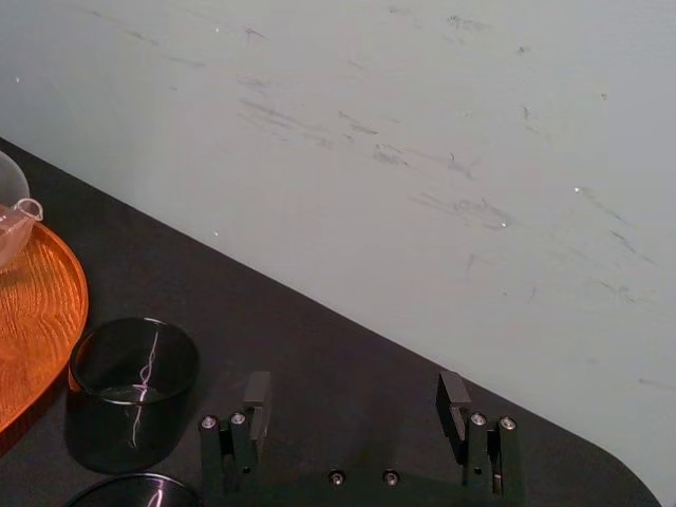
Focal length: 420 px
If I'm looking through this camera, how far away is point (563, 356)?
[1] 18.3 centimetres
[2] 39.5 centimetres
[2] 39.5 centimetres
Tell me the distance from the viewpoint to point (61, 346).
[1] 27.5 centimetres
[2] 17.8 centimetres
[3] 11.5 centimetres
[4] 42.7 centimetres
[1] 27.5 centimetres
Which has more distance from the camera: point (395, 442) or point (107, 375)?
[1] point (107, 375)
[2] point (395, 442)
[2] point (395, 442)
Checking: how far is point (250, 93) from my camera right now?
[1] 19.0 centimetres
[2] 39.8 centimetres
[2] 39.8 centimetres
